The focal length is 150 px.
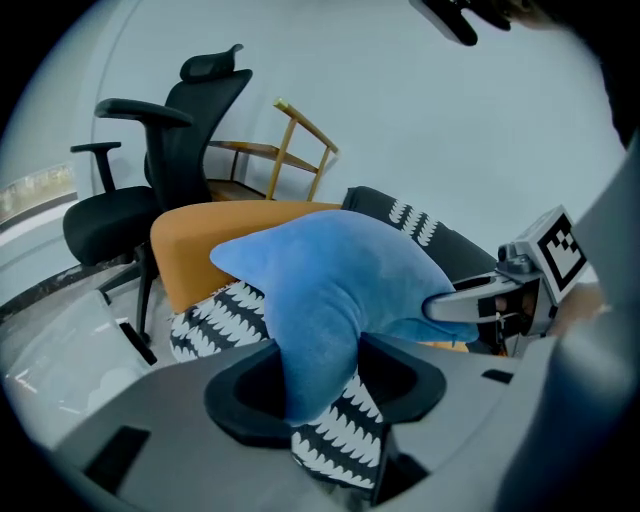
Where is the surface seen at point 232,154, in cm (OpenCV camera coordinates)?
(-57.9, -66.8, 79.2)

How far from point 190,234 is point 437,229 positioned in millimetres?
659

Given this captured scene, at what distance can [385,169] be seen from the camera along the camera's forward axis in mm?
543

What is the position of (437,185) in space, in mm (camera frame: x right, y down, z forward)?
(436, -273, 464)

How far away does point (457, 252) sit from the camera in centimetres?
42.9

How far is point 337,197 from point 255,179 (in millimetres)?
565

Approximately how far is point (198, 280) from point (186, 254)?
0.054 metres

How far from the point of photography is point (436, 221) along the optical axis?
0.464 metres

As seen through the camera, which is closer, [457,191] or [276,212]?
[276,212]

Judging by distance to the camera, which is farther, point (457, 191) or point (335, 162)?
point (335, 162)

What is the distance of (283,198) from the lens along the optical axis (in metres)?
0.828

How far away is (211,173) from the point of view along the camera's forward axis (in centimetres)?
75.7

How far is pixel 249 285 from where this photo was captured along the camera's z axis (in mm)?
290

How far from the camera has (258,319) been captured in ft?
0.782

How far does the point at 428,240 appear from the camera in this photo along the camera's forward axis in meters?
0.469

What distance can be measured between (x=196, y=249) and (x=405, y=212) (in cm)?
59.8

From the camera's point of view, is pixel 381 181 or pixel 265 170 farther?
pixel 265 170
